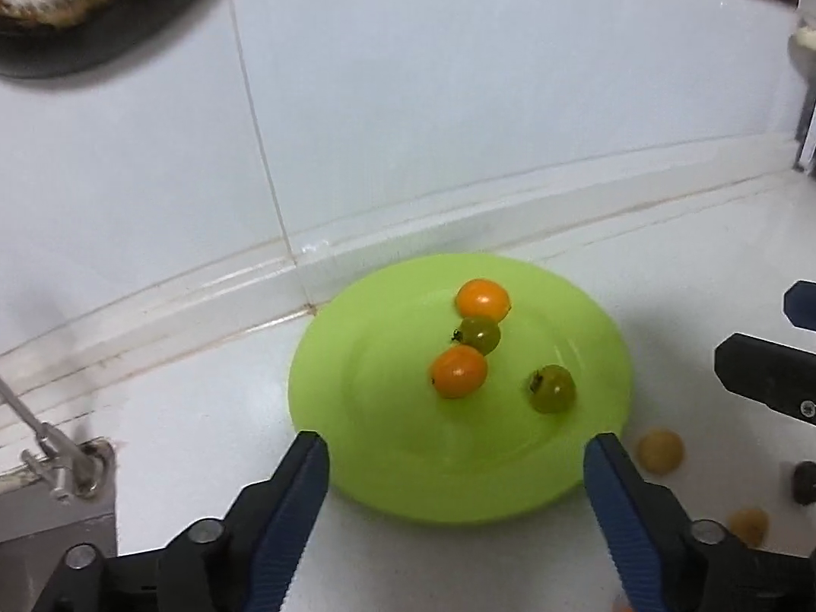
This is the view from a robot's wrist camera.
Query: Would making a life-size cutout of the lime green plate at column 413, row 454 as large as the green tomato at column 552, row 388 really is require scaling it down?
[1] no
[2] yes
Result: [2]
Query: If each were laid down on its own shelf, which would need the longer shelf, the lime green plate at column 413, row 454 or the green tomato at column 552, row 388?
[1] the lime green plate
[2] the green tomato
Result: [1]
